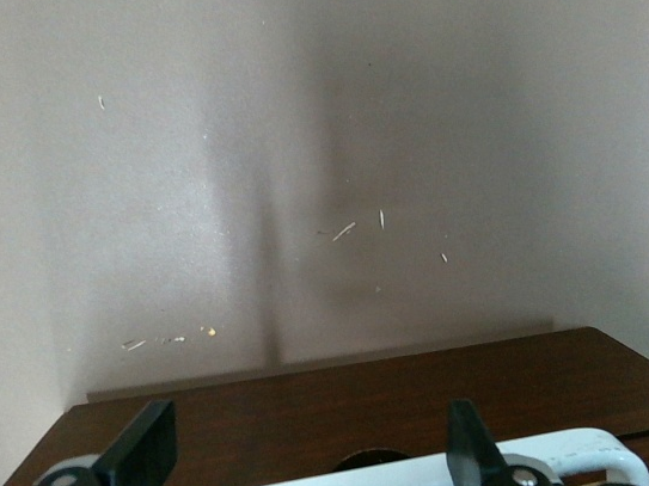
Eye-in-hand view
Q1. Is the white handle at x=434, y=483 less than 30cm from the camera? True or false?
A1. true

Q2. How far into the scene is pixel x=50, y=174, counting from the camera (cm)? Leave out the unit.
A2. 25.6

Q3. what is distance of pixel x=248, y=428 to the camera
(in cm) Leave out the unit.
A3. 23.9

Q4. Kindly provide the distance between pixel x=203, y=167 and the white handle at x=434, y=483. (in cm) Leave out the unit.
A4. 19.7

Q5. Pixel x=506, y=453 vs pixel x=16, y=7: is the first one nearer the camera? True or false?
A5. true

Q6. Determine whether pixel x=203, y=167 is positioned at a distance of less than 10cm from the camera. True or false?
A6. false

